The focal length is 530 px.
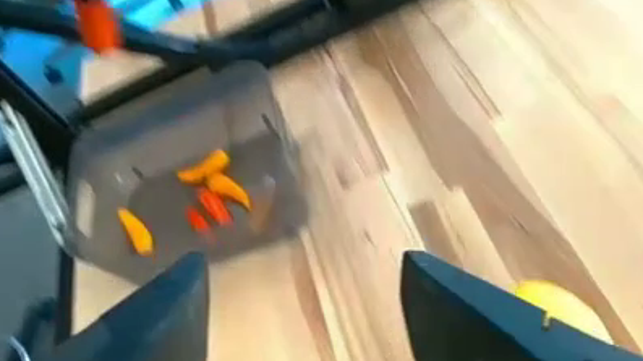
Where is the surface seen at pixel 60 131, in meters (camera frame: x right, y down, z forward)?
(-0.281, -0.052, 0.538)

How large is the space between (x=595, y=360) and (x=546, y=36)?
46.2cm

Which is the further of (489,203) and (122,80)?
(122,80)

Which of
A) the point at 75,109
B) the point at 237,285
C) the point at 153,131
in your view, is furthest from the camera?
the point at 75,109

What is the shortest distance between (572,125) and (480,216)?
10.2 cm

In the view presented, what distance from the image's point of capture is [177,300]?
79 mm

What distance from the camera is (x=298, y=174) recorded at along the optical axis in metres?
0.474

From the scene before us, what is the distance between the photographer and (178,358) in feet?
0.255

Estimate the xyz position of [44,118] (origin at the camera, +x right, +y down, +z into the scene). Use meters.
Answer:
(-0.290, -0.065, 0.522)

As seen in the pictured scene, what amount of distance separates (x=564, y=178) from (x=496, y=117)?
0.076 meters

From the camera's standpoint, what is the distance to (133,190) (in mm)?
522

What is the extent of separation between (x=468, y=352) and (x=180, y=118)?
0.465 metres

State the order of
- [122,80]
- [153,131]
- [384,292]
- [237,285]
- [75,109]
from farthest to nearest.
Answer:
[122,80], [75,109], [153,131], [237,285], [384,292]

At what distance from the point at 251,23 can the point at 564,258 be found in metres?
0.400

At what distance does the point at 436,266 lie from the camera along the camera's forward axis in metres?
0.100

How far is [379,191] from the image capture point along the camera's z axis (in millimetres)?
439

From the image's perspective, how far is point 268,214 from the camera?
439 mm

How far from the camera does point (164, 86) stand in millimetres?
589

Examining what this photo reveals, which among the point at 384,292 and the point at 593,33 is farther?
the point at 593,33

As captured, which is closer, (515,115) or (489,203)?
(489,203)

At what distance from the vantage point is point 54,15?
453 mm

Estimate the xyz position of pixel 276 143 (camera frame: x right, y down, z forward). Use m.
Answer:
(-0.044, -0.035, 0.499)

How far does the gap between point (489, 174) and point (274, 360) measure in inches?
8.47
